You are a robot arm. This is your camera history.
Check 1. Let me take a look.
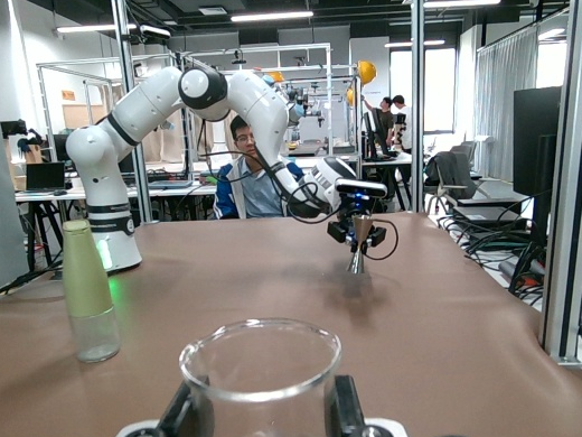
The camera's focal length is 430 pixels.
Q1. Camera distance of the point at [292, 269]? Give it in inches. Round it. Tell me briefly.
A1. Looks like 46 inches.

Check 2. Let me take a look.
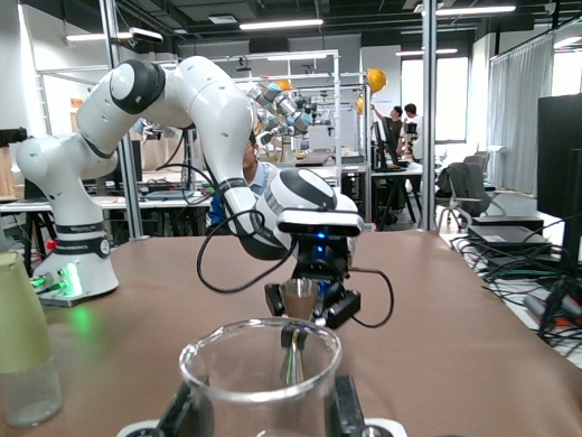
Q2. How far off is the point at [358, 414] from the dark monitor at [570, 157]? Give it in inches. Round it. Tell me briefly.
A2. Around 42 inches, point to point.

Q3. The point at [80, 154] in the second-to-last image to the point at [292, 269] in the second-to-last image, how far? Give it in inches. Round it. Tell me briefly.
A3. Around 24 inches, point to point.

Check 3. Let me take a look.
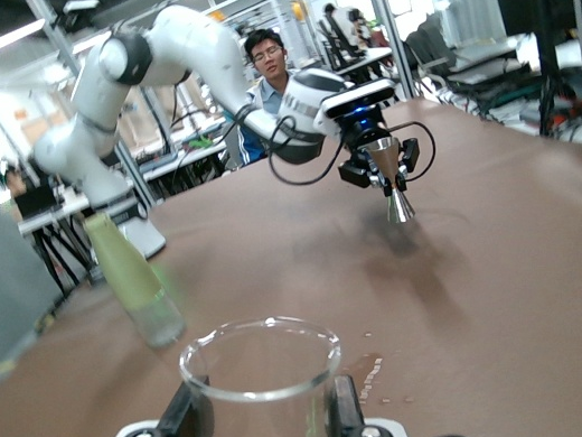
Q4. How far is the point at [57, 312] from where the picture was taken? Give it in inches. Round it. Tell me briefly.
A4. Maybe 43 inches.

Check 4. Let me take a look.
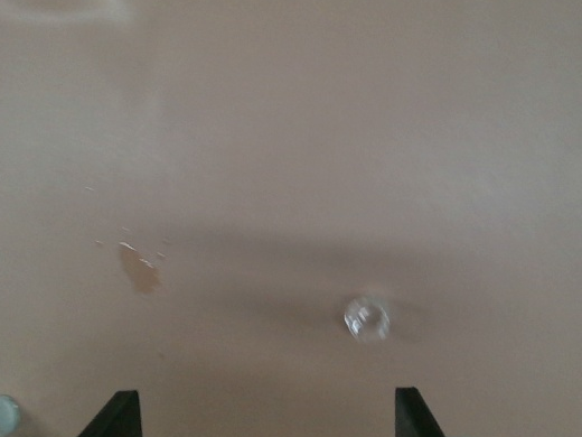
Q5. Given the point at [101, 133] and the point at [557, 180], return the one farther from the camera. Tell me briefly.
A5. the point at [101, 133]

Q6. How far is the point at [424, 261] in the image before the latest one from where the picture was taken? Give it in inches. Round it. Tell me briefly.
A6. The point at [424, 261] in the image before the latest one sits about 25 inches away.

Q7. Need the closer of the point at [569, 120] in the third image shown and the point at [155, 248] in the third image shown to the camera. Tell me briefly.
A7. Pretty sure it's the point at [569, 120] in the third image shown.

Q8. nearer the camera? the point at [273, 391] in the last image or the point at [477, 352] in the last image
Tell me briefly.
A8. The point at [477, 352] in the last image is nearer.

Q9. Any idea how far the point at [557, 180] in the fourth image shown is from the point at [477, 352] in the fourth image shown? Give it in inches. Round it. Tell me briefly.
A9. 9 inches or so.

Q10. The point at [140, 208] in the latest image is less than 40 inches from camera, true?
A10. Yes

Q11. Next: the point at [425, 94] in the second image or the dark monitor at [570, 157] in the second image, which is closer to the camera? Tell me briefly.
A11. Should be the dark monitor at [570, 157] in the second image.

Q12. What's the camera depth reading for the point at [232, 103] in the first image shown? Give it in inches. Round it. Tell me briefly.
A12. Its depth is about 43 inches.

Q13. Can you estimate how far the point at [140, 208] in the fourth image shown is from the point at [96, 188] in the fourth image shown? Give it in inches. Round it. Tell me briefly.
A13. Roughly 3 inches.

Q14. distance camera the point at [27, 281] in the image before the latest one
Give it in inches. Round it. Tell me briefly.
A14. Close to 73 inches.

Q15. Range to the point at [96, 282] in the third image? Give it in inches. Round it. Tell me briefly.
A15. Roughly 47 inches.

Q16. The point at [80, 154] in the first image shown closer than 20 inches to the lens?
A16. No

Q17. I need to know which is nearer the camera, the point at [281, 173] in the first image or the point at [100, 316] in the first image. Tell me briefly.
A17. The point at [100, 316] in the first image, I think.

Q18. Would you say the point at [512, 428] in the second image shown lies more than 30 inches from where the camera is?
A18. No

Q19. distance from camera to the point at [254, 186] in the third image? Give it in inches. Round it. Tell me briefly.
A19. Estimated at 58 inches.

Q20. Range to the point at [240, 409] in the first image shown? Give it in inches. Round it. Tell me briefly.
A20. Somewhere near 5 inches.

